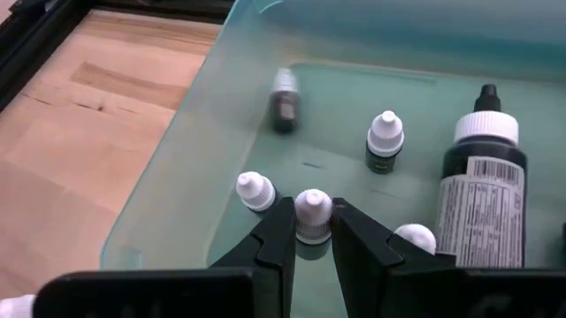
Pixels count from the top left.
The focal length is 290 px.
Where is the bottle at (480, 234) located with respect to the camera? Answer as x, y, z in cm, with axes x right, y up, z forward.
(7.9, -3.0, 11.5)
